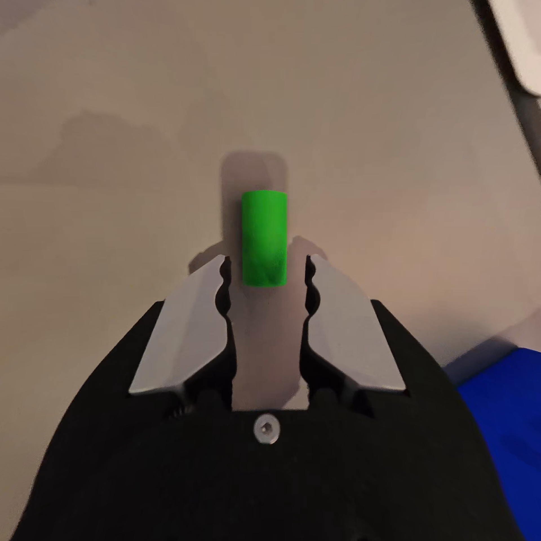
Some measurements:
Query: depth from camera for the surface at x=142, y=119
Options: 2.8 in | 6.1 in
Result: 6.1 in
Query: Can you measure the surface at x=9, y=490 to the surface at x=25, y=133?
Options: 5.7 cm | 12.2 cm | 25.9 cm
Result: 25.9 cm
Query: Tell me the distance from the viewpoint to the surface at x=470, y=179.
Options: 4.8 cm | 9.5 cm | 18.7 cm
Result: 18.7 cm
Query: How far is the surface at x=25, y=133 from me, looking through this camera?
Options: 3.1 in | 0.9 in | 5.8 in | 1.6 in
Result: 5.8 in
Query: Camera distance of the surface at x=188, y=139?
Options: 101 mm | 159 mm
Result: 159 mm
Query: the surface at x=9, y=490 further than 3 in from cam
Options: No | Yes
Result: Yes
